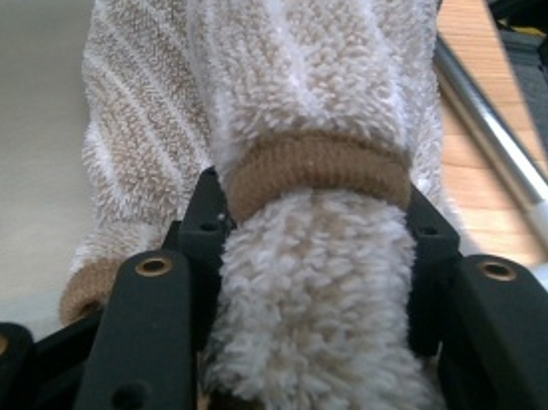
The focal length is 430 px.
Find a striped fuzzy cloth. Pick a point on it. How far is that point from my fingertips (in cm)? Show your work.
Where the fingertips would meet: pixel (298, 210), depth ≈ 11.2 cm
Striped fuzzy cloth: pixel (258, 60), depth ≈ 8.4 cm
Ahead = object depth - fingertip depth = 8.4 - 11.2 = -2.8 cm
Right of the fingertips ≈ -1.0 cm
Down from the fingertips ≈ -3.1 cm
Straight-line distance = √(ahead² + right² + down²) = √((-2.8)² + (-1.0)² + (-3.1)²) = 4.3 cm
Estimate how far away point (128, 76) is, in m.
0.114
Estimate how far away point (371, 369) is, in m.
0.061
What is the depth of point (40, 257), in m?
0.114
